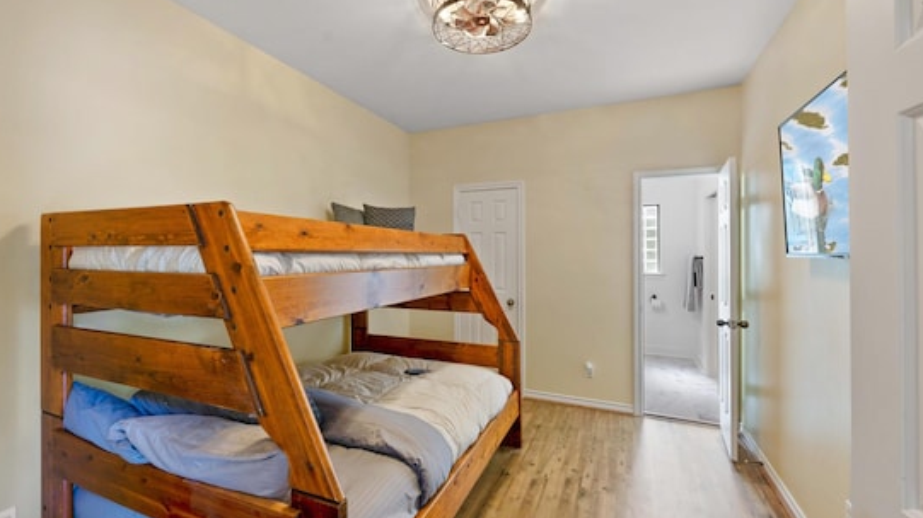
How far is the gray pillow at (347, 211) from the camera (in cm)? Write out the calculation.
Edges: (331, 210), (364, 218)
True size: about 27.2 cm
Size in the image = sqrt((364 - 331)^2 + (218 - 210)^2) = 34 px
Focal length: about 400 px
Distance = focal length * true size / size in the image = 400 * 27.2 / 34 = 320.0 cm
